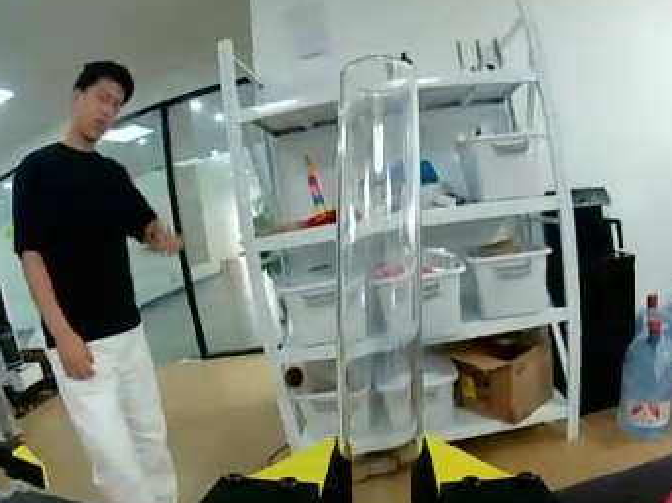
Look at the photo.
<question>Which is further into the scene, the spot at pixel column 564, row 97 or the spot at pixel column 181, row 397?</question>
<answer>spot at pixel column 181, row 397</answer>
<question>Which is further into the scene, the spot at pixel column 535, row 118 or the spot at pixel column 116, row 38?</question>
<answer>spot at pixel column 116, row 38</answer>
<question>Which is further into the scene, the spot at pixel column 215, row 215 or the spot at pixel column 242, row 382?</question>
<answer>spot at pixel column 215, row 215</answer>
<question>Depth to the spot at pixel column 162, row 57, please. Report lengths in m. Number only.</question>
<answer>2.94</answer>
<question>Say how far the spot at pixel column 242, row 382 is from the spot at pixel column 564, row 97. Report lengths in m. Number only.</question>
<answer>2.65</answer>
